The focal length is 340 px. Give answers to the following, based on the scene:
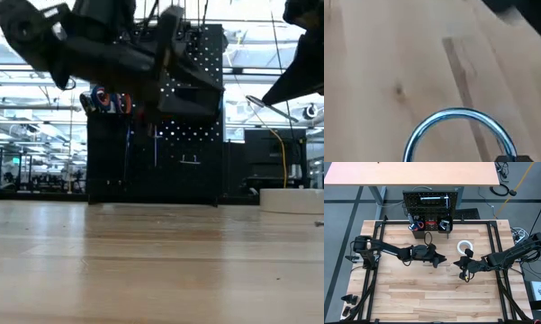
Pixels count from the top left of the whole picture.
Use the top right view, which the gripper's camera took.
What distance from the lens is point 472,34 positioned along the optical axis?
13.52 inches

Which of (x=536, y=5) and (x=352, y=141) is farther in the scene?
(x=352, y=141)

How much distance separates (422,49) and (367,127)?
9.6 centimetres

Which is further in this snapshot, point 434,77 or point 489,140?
point 434,77

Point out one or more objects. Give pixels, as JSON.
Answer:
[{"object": "small silver hook", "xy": [459, 113]}]

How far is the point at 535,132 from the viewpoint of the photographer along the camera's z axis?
0.884 feet

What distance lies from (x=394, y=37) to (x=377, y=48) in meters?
0.02

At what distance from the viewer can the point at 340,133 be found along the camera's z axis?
27.9 centimetres

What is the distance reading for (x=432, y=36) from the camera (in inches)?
13.55

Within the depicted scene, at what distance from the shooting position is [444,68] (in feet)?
1.04

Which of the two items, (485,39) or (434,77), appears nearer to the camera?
(434,77)

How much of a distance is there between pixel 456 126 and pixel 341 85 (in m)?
0.11

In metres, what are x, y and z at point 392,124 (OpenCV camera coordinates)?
(-0.031, 0.035, 0.282)

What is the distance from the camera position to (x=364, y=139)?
10.76 inches

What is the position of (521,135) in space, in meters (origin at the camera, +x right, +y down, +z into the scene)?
(0.073, 0.044, 0.268)

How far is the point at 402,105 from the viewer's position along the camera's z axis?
0.959 ft

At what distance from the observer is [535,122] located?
0.901ft
